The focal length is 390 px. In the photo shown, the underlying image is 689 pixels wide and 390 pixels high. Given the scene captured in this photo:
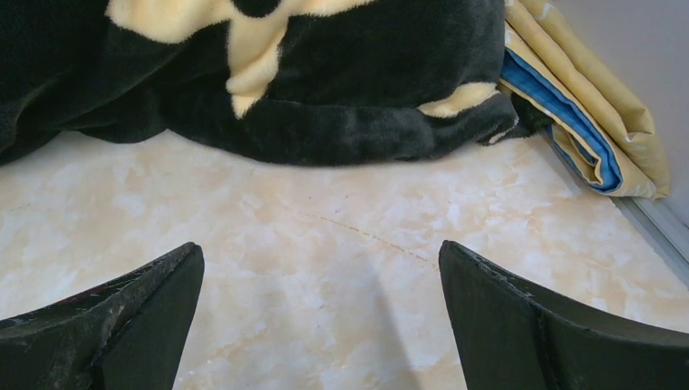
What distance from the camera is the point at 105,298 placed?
8.7 cm

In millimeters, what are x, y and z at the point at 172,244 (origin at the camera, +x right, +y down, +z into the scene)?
(-105, 30, 236)

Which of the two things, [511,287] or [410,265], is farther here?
[410,265]

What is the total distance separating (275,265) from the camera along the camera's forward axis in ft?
0.75

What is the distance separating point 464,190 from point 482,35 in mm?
99

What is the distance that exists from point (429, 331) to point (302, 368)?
0.07m

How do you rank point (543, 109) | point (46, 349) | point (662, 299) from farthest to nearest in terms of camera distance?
point (543, 109)
point (662, 299)
point (46, 349)

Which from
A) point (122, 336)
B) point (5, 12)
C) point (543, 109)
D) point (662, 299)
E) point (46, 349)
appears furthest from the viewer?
point (543, 109)

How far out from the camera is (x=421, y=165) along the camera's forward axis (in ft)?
0.89

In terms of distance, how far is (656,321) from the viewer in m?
0.21

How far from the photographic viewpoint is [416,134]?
0.861ft

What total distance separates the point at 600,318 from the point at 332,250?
0.539 feet

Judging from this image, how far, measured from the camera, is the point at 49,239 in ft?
0.78

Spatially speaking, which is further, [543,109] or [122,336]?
[543,109]

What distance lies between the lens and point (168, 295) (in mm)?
113

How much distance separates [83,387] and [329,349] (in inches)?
5.63

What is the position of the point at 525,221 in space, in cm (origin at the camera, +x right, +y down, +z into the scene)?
(11.3, 1.6, 24.8)

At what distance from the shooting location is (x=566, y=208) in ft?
0.83

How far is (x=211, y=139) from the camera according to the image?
26.9 cm

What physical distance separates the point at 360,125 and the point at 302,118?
0.04 metres

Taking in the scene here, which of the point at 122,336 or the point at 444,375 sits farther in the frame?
the point at 444,375

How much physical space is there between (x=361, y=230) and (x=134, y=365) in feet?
0.53

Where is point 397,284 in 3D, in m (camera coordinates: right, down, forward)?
(0.030, 0.050, 0.223)
